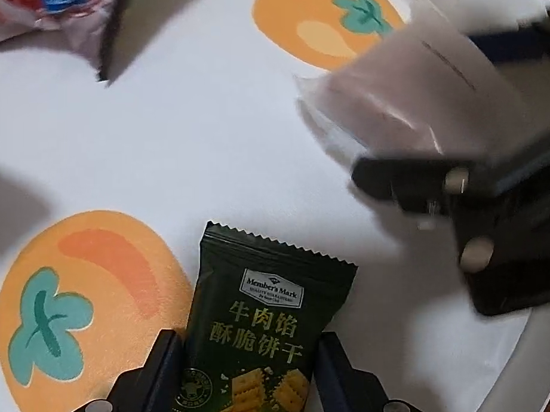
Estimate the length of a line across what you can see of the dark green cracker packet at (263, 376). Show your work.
Physical size ~ 4.2 cm
Edge pixels: (185, 352), (307, 390)
Size in pixels = sqrt((307 - 185)**2 + (390 - 352)**2) = 128 px
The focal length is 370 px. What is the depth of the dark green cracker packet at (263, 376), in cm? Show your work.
Distance = focal length * physical size / size in pixels = 370 * 4.2 / 128 = 12.1 cm
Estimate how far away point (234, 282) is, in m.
0.119
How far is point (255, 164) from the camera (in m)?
0.141
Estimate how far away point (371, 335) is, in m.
0.128
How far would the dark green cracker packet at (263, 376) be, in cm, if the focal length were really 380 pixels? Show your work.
Distance = focal length * physical size / size in pixels = 380 * 4.2 / 128 = 12.5 cm
